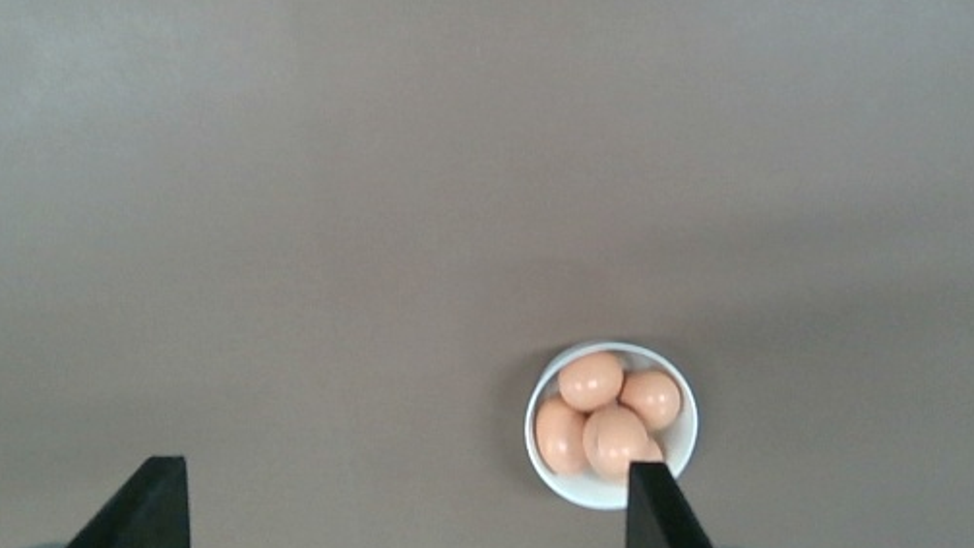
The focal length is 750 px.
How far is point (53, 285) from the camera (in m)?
0.54
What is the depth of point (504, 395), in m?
0.55
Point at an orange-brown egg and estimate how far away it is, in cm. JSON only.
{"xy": [560, 425], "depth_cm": 51.0}
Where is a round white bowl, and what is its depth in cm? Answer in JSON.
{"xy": [585, 490], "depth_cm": 51.7}
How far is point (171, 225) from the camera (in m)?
0.53
